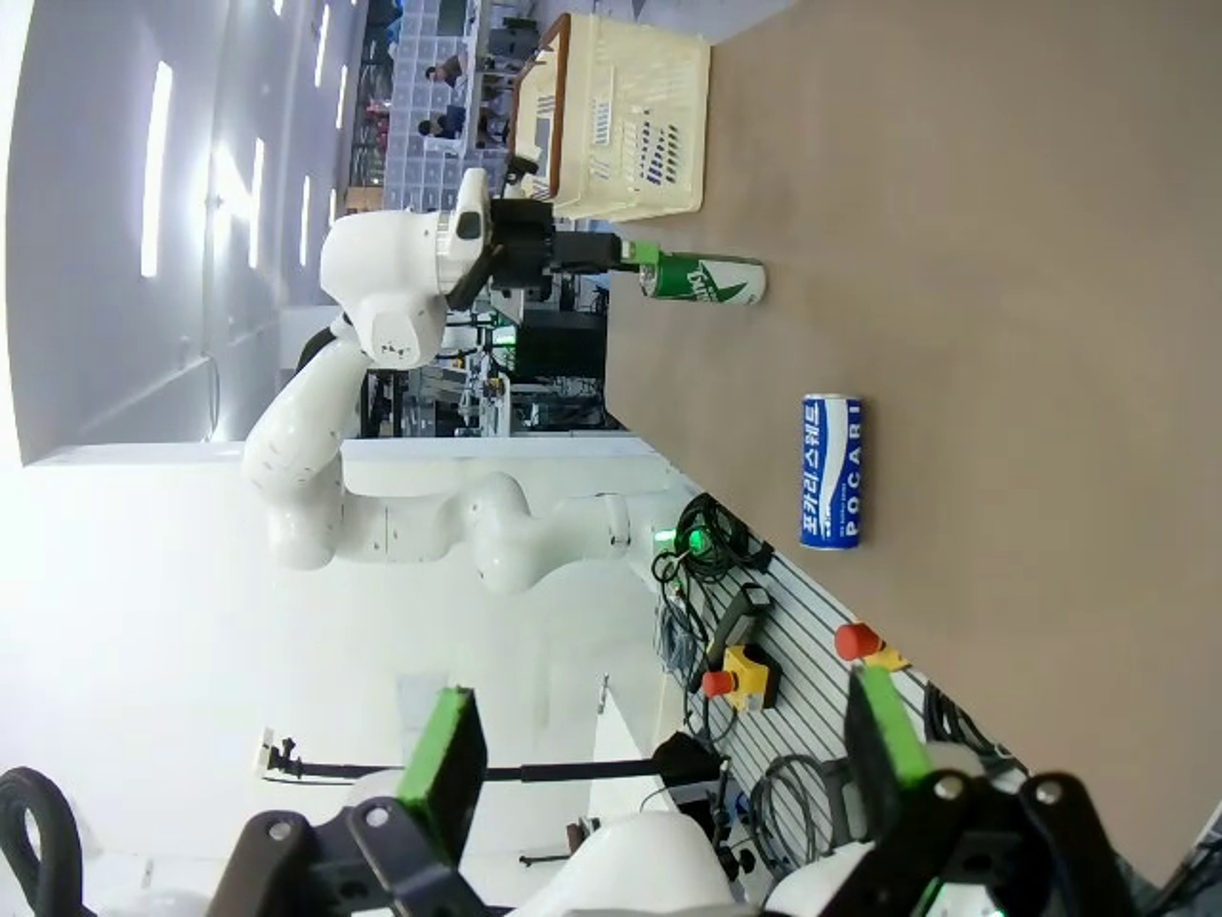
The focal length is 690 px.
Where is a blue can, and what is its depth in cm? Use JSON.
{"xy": [833, 419], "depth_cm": 56.2}
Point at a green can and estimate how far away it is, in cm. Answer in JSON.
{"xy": [736, 281], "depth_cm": 72.5}
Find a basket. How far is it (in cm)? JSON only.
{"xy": [608, 94], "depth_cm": 78.3}
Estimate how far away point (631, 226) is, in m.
1.146
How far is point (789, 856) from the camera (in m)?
0.888
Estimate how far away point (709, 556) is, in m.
1.086
